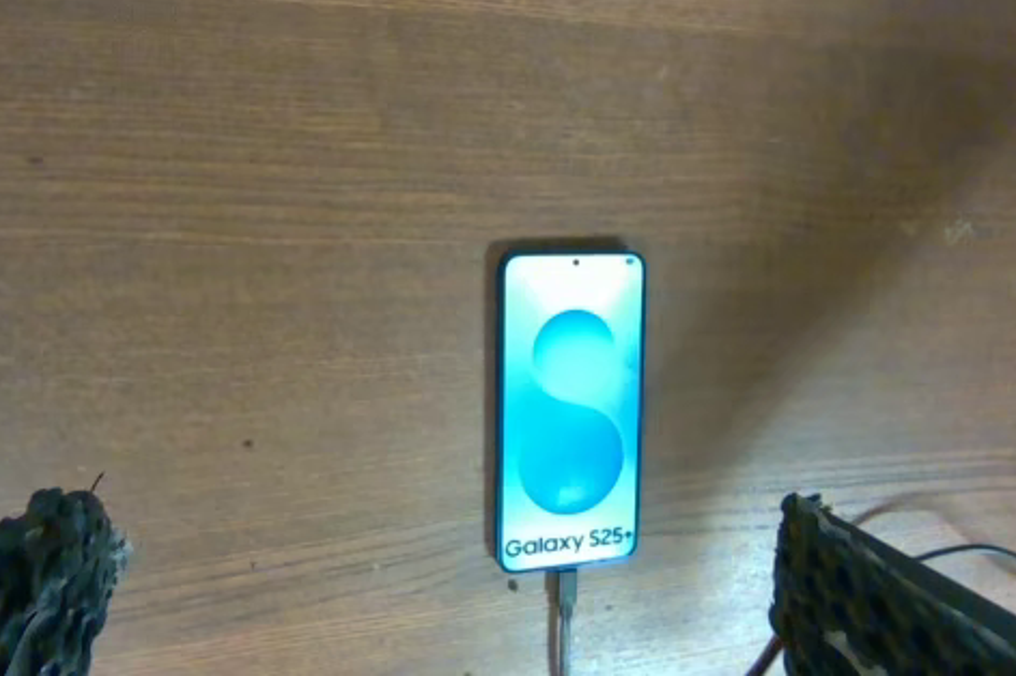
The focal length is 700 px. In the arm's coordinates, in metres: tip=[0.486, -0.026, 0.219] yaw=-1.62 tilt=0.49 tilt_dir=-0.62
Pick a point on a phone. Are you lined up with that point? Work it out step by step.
Phone: pixel (573, 296)
Spot straight below the gripper: (316, 339)
Error right in the picture ≈ 0.120 m
Error up in the picture ≈ 0.019 m
Picture right, in the arm's axes = (cos(yaw), sin(yaw)) = (cos(-1.62), sin(-1.62)) = (-0.049, -0.999)
Picture up, in the arm's axes = (-sin(yaw), cos(yaw)) = (0.999, -0.049)
Move = error right · picture right + error up · picture up = 0.120 · (-0.049, -0.999) + 0.019 · (0.999, -0.049) = (0.013, -0.121) m
Target = tip + move = (0.486, -0.026) + (0.013, -0.121) = (0.499, -0.147) m
Distance to move = √(0.013² + (-0.121)²) = 0.122 m
Lined up (within 0.02 m)? 0.122 ≥ 0.02, so no
